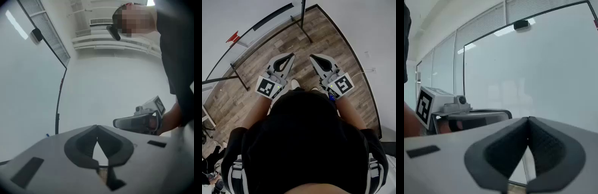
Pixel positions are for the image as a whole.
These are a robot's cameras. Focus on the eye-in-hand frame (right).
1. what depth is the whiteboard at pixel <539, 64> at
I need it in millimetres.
611 mm
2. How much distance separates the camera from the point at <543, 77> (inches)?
24.0 in
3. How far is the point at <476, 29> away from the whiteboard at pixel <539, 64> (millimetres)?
1473 mm
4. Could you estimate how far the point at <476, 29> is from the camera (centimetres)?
150.0 cm
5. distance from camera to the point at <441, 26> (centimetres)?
245.3 cm
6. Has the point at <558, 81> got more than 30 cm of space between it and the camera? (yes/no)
yes
